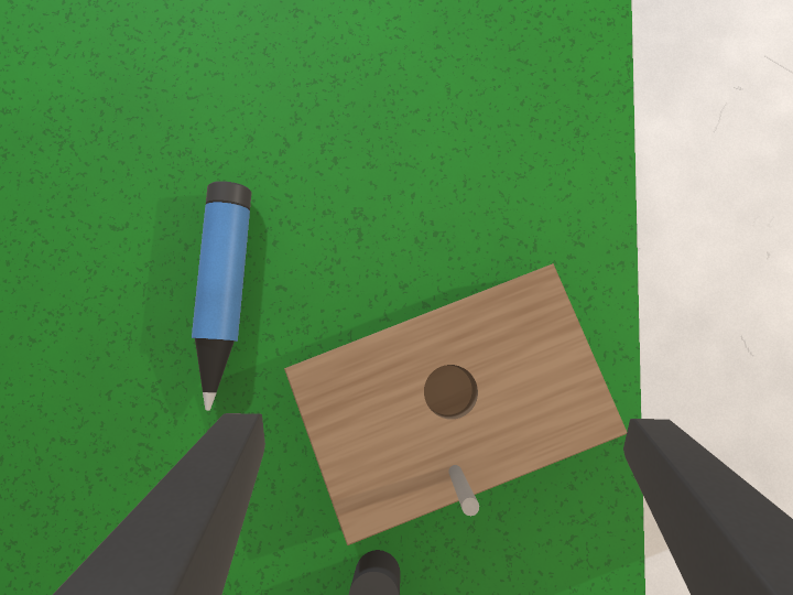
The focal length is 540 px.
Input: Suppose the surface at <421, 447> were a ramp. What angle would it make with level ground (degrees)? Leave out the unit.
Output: 0
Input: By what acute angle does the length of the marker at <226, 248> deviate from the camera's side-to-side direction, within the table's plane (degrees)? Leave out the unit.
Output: 87
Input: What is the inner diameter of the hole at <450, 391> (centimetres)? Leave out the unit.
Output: 2.1
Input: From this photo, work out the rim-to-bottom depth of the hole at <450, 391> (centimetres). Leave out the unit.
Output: 2.0
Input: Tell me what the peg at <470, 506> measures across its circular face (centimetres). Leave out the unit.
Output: 0.5
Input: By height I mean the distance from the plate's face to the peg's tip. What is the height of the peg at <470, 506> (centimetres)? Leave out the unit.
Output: 5.2
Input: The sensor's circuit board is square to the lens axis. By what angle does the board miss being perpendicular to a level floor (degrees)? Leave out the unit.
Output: 82
